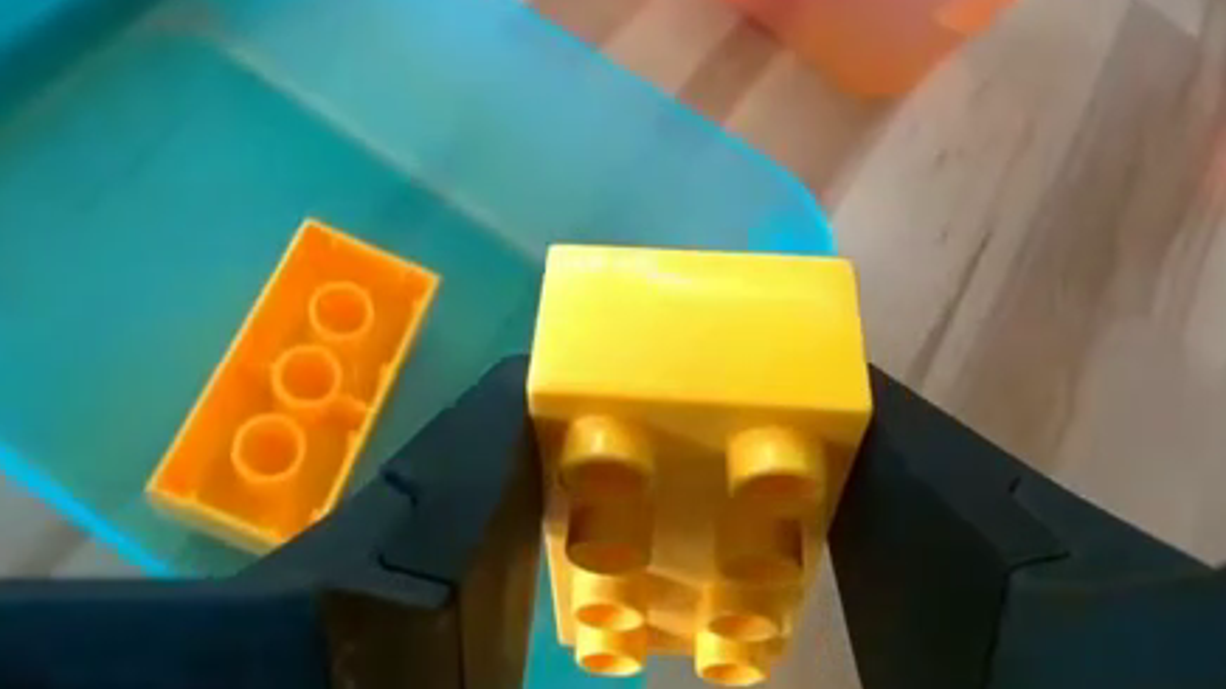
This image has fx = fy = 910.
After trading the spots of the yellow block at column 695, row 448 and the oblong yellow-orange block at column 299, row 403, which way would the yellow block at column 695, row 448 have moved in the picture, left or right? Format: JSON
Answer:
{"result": "left"}
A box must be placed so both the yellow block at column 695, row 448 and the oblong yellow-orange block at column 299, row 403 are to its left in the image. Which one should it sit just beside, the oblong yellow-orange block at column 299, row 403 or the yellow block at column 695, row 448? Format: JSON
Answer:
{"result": "the yellow block"}
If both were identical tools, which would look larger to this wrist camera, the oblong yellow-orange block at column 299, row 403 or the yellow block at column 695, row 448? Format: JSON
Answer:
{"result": "the yellow block"}
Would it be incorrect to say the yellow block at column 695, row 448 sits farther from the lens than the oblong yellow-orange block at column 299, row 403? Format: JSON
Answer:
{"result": "yes"}
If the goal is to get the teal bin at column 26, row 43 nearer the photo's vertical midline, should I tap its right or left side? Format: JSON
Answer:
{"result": "left"}
